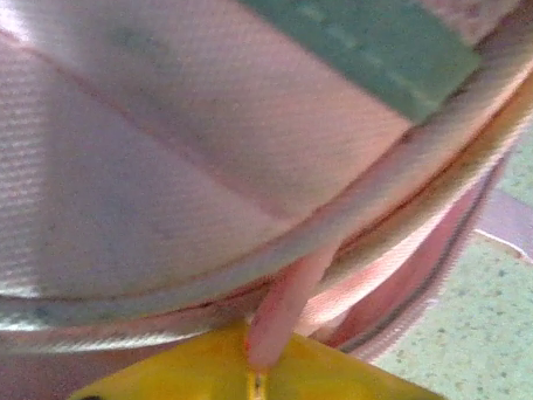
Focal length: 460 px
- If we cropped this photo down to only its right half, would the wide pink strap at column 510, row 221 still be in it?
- yes
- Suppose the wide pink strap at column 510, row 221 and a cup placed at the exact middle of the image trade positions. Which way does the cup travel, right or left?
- right
